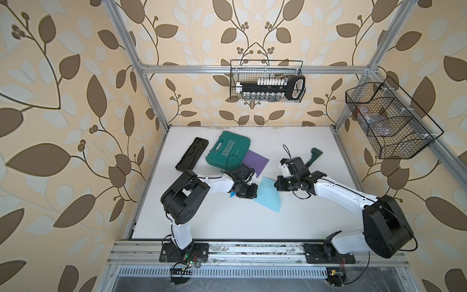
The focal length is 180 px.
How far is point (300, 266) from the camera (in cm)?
71.7
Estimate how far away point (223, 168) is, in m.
0.99
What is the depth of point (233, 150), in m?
1.04
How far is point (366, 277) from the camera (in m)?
0.69
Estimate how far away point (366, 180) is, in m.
0.98
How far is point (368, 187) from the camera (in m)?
0.97
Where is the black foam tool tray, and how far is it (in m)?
(189, 161), 1.037 m
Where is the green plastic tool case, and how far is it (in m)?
(229, 152), 1.029 m
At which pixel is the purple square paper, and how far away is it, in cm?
(253, 160), 109.5 cm
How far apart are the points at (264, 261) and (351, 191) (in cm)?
46.4
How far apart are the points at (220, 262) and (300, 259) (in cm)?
32.9
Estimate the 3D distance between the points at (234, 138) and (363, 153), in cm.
74.8
